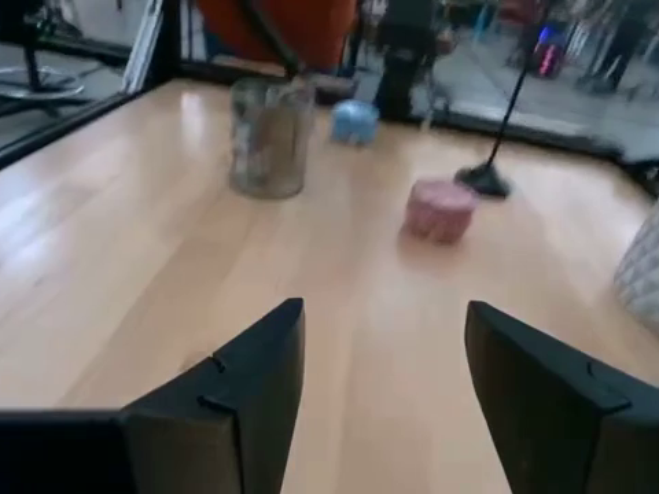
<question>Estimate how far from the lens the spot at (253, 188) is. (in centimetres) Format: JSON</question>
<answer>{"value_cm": 42.8}</answer>
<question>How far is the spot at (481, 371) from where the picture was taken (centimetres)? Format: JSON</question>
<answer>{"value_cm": 9.5}</answer>
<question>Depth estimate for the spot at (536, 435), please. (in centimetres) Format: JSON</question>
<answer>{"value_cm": 7.3}</answer>
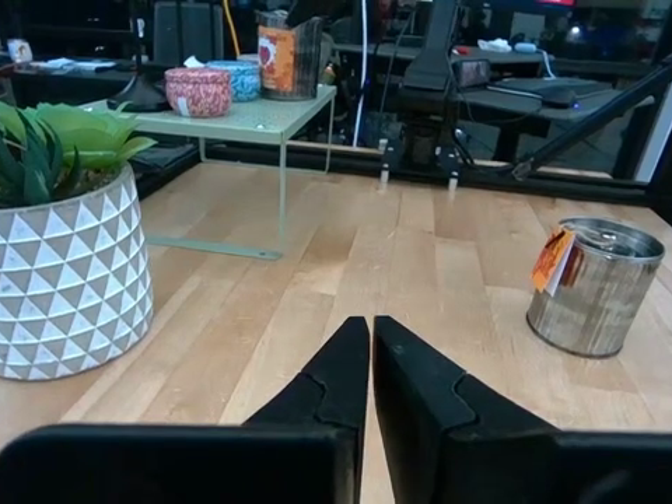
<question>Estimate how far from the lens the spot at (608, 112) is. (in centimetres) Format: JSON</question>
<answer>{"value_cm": 64.7}</answer>
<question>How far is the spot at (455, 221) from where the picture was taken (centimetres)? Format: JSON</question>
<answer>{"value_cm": 58.3}</answer>
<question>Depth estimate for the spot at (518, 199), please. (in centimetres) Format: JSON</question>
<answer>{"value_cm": 67.3}</answer>
